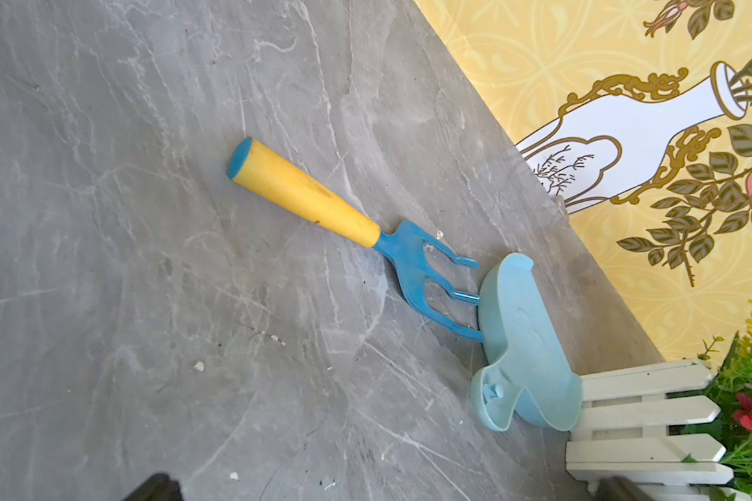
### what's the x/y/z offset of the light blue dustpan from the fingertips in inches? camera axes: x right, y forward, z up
(3.5, 8.5, -1.5)

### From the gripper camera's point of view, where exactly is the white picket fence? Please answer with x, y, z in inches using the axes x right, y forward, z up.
(7.9, 14.2, -5.8)

